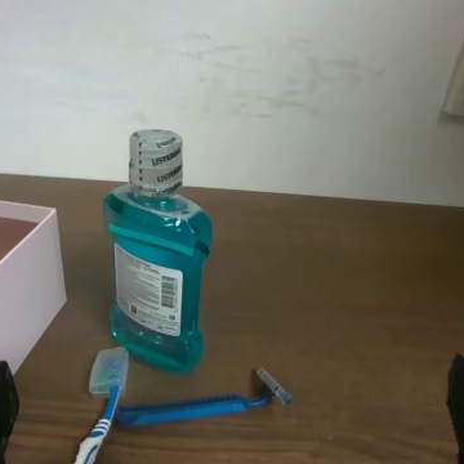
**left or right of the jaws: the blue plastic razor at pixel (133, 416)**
Left.

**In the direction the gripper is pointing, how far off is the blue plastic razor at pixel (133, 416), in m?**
0.122 metres.

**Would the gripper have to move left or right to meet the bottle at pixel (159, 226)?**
Left.

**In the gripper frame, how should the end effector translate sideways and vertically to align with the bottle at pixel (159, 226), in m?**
Left 0.036 metres, down 0.031 metres.

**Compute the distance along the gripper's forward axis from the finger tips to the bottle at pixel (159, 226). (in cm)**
15.7 centimetres.

